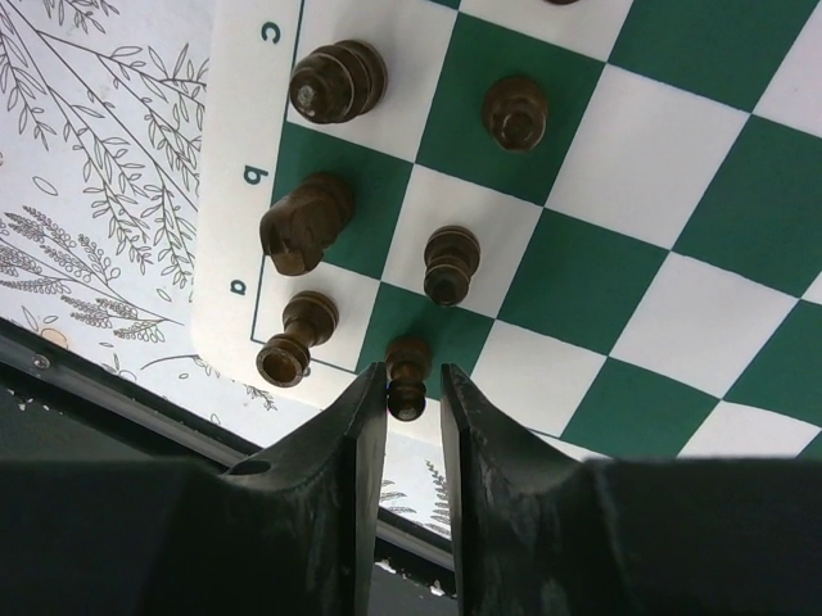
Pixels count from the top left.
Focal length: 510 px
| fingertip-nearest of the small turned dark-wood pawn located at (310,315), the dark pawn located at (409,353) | the dark pawn |
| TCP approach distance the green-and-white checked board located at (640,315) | 13 mm |
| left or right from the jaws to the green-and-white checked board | right |
